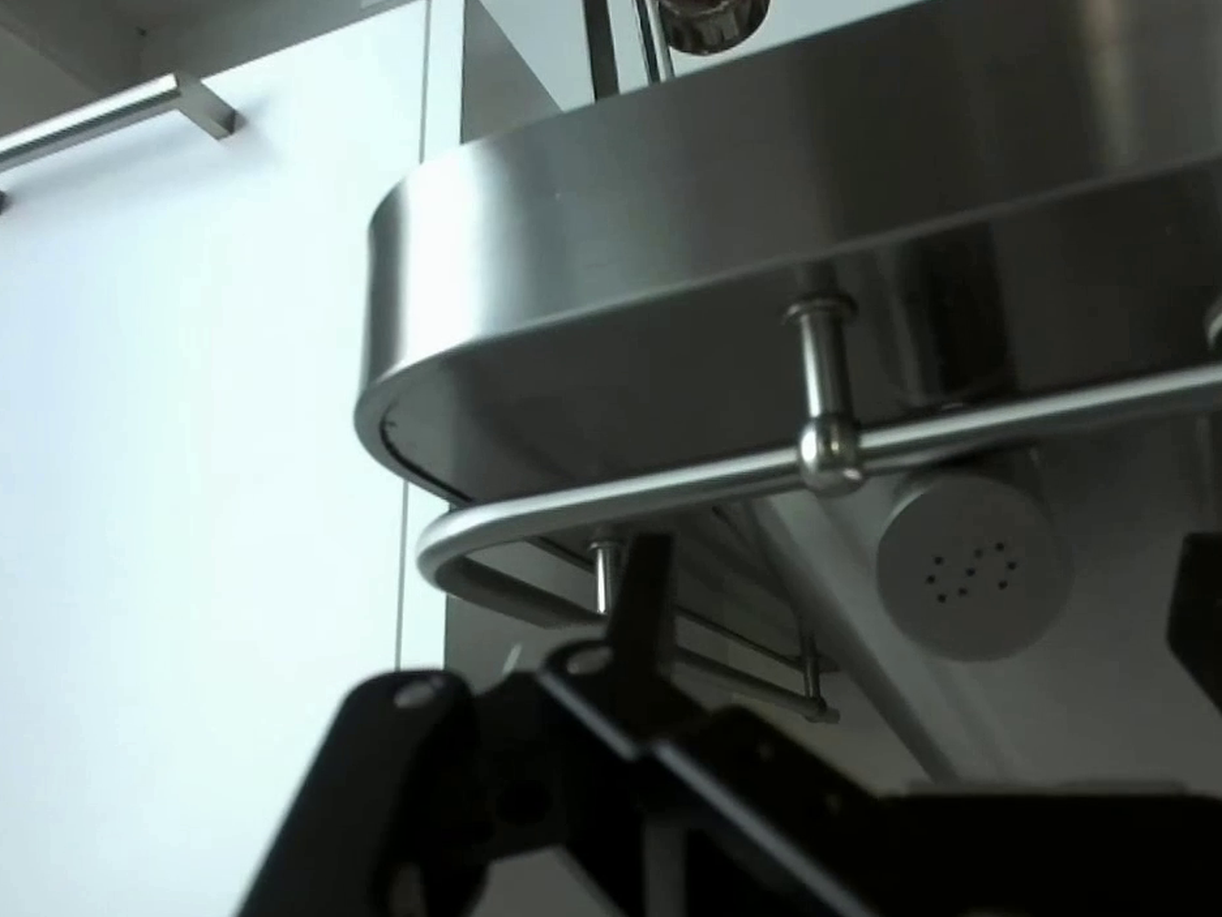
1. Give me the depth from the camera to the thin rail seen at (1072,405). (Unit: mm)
The depth is 163mm.
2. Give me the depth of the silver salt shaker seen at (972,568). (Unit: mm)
The depth is 176mm.
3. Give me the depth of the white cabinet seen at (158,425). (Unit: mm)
The depth is 445mm.
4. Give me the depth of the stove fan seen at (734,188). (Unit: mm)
The depth is 178mm.
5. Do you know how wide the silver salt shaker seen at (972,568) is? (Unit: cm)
Looks like 3.5cm.
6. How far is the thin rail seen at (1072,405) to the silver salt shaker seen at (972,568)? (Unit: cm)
I'd say 3.5cm.
